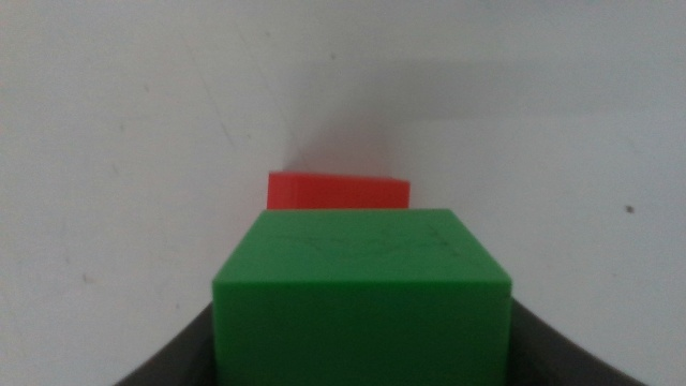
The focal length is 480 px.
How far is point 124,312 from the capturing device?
0.218 m

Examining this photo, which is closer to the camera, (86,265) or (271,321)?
(271,321)

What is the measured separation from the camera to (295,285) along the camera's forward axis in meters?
0.088

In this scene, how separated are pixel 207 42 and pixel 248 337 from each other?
158mm

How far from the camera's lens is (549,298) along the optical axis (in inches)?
8.61

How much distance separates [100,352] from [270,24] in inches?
6.47

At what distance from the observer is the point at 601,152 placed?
214mm

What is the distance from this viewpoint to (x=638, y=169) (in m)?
0.215

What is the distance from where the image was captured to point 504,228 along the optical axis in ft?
0.710

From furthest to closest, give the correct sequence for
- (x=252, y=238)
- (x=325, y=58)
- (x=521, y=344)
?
(x=325, y=58), (x=252, y=238), (x=521, y=344)

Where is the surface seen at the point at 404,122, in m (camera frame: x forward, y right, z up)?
(0.213, 0.025, 0.032)

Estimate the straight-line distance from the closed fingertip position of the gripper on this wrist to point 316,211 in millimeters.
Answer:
31

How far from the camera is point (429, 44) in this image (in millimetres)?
211

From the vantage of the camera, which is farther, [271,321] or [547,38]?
[547,38]

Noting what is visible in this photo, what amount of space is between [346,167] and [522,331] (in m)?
0.135

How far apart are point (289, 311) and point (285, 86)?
14.2 centimetres

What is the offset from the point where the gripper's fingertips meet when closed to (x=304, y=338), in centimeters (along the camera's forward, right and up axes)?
(-2.9, -1.2, 0.2)

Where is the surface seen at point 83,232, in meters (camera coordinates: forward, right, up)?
(0.215, -0.117, -0.016)

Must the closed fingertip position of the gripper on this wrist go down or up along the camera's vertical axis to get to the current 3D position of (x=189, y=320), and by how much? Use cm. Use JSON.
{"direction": "down", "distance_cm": 2.7}

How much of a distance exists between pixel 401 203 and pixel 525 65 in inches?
3.21

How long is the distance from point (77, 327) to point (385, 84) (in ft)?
0.573

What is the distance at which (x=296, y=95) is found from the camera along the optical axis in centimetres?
21.2

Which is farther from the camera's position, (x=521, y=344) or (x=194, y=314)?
(x=194, y=314)

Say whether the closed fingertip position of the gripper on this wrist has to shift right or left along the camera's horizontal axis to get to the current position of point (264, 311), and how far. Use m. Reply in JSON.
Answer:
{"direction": "left", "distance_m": 0.019}

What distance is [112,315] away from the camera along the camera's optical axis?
0.218 metres

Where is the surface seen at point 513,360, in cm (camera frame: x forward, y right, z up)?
(8.8, 3.0, -3.0)

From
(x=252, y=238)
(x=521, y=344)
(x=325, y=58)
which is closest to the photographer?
(x=521, y=344)
